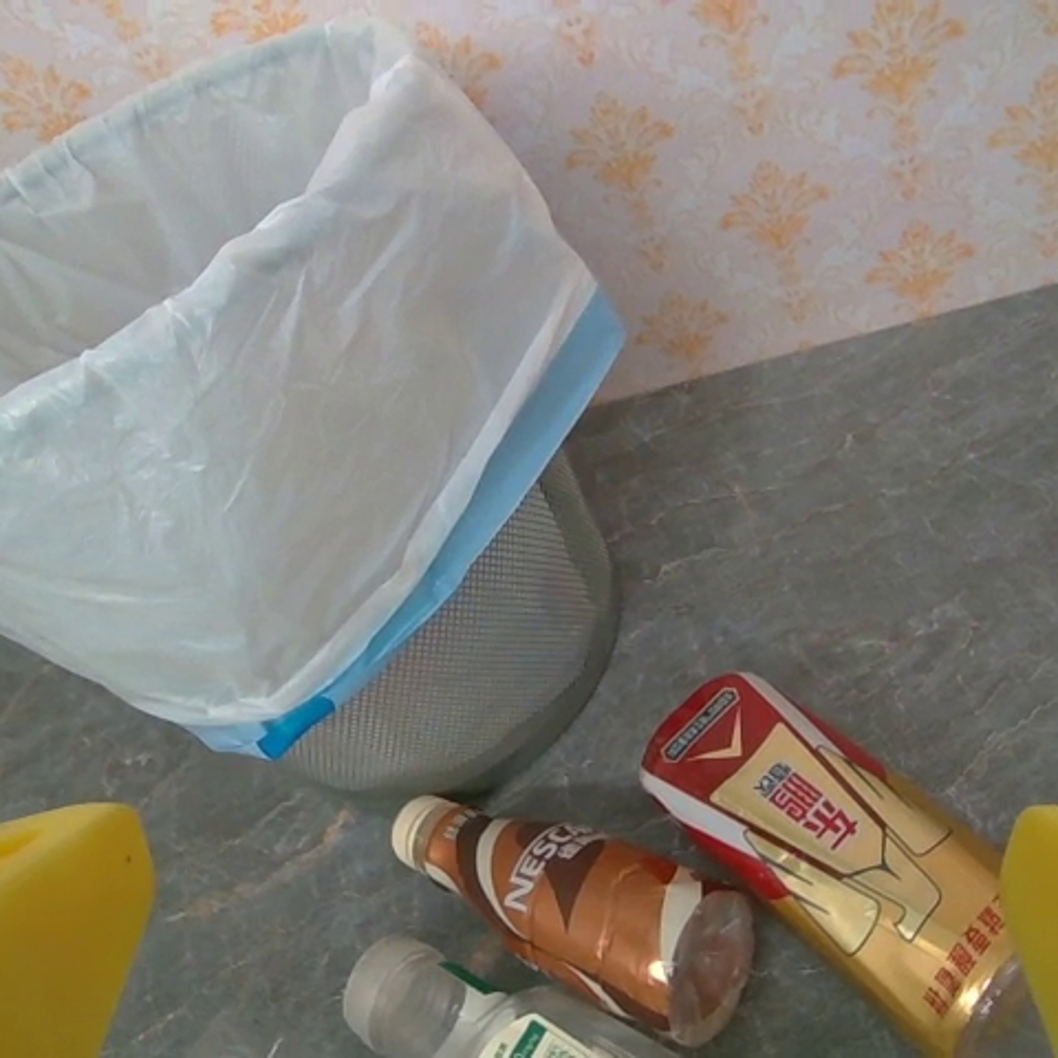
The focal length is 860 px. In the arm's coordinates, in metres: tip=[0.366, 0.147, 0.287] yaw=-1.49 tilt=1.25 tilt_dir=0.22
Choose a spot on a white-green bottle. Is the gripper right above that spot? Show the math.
White-green bottle: at (499, 1026)
Spot straight below the gripper: below the picture
Error right in the picture ≈ -0.113 m
Error up in the picture ≈ 0.039 m
Picture right, in the arm's axes = (cos(yaw), sin(yaw)) = (cos(-1.49), sin(-1.49)) = (0.081, -0.997)
Picture up, in the arm's axes = (-sin(yaw), cos(yaw)) = (0.997, 0.081)
Move = error right * picture right + error up * picture up = -0.113 * (0.081, -0.997) + 0.039 * (0.997, 0.081) = (0.030, 0.116) m
New position = tip + move = (0.366, 0.147) + (0.030, 0.116) = (0.396, 0.263) m
Distance to move = sqrt(0.030^2 + 0.116^2) = 0.120 m
Lined up (within 0.02 m)? 0.120 >= 0.02, so no
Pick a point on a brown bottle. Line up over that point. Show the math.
Brown bottle: at (587, 893)
Spot straight below the gripper: below the picture
Error right in the picture ≈ -0.079 m
Error up in the picture ≈ 0.078 m
Picture right, in the arm's axes = (cos(yaw), sin(yaw)) = (cos(-1.49), sin(-1.49)) = (0.081, -0.997)
Picture up, in the arm's axes = (-sin(yaw), cos(yaw)) = (0.997, 0.081)
Move = error right * picture right + error up * picture up = -0.079 * (0.081, -0.997) + 0.078 * (0.997, 0.081) = (0.071, 0.085) m
New position = tip + move = (0.366, 0.147) + (0.071, 0.085) = (0.437, 0.232) m
Distance to move = sqrt(0.071^2 + 0.085^2) = 0.111 m
Lined up before the move (within 0.02 m)? 0.111 >= 0.02, so no
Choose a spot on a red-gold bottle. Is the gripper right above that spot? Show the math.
Red-gold bottle: at (829, 838)
Spot straight below the gripper: below the picture
Error right in the picture ≈ 0.007 m
Error up in the picture ≈ 0.083 m
Picture right, in the arm's axes = (cos(yaw), sin(yaw)) = (cos(-1.49), sin(-1.49)) = (0.081, -0.997)
Picture up, in the arm's axes = (-sin(yaw), cos(yaw)) = (0.997, 0.081)
Move = error right * picture right + error up * picture up = 0.007 * (0.081, -0.997) + 0.083 * (0.997, 0.081) = (0.083, 0.000) m
New position = tip + move = (0.366, 0.147) + (0.083, 0.000) = (0.449, 0.147) m
Distance to move = sqrt(0.083^2 + 0.000^2) = 0.083 m
Lined up (within 0.02 m)? 0.083 >= 0.02, so no
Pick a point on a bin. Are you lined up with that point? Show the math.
Bin: at (190, 441)
Spot straight below the gripper: below the picture
Error right in the picture ≈ -0.114 m
Error up in the picture ≈ 0.132 m
Picture right, in the arm's axes = (cos(yaw), sin(yaw)) = (cos(-1.49), sin(-1.49)) = (0.081, -0.997)
Picture up, in the arm's axes = (-sin(yaw), cos(yaw)) = (0.997, 0.081)
Move = error right * picture right + error up * picture up = -0.114 * (0.081, -0.997) + 0.132 * (0.997, 0.081) = (0.122, 0.124) m
New position = tip + move = (0.366, 0.147) + (0.122, 0.124) = (0.488, 0.271) m
Distance to move = sqrt(0.122^2 + 0.124^2) = 0.174 m
Lined up (within 0.02 m)? 0.174 >= 0.02, so no
